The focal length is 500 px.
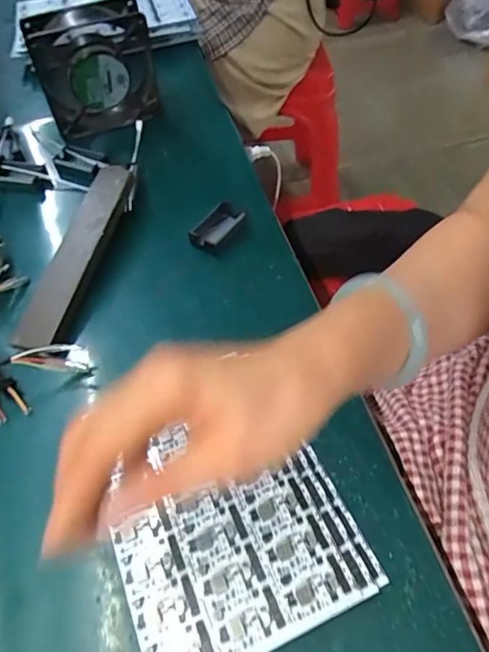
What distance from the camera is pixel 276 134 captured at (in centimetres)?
161.6

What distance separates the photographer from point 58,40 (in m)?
0.479

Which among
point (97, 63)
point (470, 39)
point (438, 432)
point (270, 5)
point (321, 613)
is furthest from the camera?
point (470, 39)

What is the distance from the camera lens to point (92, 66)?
20.03 inches

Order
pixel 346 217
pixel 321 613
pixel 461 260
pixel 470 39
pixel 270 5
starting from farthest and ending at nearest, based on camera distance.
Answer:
pixel 470 39 > pixel 270 5 > pixel 346 217 > pixel 461 260 > pixel 321 613

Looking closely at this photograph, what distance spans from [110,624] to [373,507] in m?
0.171

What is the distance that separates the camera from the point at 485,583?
0.334m

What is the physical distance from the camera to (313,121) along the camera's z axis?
1184 millimetres

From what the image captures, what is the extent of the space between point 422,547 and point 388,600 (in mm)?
39

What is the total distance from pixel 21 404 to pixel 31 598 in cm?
13.4

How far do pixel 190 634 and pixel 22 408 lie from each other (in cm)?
19.9

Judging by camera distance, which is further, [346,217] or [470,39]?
[470,39]

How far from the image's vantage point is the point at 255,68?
3.298 feet

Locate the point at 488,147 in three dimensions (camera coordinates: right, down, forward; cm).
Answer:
(83.2, -60.8, 170.1)

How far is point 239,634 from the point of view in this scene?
0.268 meters

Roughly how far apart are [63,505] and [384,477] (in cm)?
20.9

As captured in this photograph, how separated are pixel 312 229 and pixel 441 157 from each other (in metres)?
1.240

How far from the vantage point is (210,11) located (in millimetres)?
929

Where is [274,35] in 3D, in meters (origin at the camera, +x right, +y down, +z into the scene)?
(0.058, -0.567, 0.972)

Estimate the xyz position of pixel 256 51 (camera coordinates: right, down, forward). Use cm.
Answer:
(2.4, -53.8, 97.4)

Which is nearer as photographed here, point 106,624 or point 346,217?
point 106,624

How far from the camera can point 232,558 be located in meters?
0.289

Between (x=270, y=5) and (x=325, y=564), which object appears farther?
(x=270, y=5)
